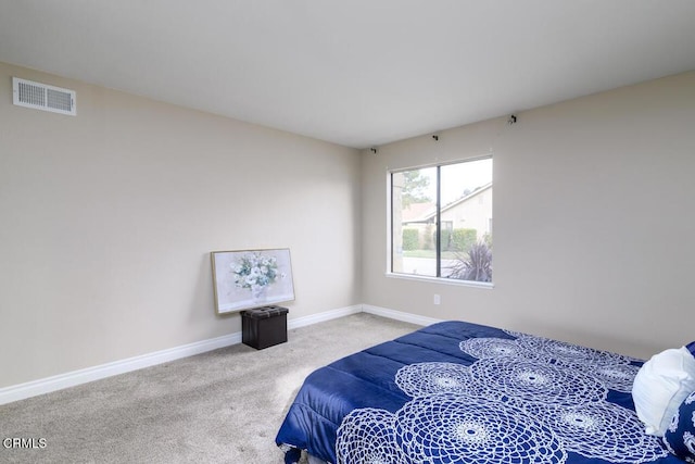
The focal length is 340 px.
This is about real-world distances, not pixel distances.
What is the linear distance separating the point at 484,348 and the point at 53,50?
11.7 feet

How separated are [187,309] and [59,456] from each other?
1.64m

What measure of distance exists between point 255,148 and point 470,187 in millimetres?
2610

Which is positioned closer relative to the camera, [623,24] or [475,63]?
[623,24]

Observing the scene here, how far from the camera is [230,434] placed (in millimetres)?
2123

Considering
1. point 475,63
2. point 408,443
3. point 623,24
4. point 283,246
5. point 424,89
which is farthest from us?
point 283,246

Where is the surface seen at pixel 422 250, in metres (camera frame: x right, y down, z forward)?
(1.03, 0.25, 4.68)

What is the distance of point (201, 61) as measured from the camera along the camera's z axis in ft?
8.27

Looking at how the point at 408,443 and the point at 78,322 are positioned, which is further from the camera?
the point at 78,322

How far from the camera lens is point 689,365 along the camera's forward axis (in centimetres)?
135

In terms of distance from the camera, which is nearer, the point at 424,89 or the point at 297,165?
the point at 424,89

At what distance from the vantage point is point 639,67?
263cm

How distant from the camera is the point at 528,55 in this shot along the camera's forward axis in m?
2.45

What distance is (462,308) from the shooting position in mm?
4105

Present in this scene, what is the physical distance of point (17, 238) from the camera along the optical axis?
8.46ft

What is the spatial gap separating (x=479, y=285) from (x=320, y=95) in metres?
2.70

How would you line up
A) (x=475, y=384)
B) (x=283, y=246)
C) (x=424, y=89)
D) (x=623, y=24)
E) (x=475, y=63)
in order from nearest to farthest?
(x=475, y=384), (x=623, y=24), (x=475, y=63), (x=424, y=89), (x=283, y=246)

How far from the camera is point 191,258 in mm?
3504

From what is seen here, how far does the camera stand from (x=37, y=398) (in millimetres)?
2574

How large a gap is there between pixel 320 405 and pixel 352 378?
8.6 inches

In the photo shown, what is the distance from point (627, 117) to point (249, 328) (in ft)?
13.5

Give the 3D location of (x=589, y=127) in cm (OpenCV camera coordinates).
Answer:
(223, -96, 316)

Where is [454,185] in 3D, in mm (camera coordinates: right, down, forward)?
(1346, -587, 4309)
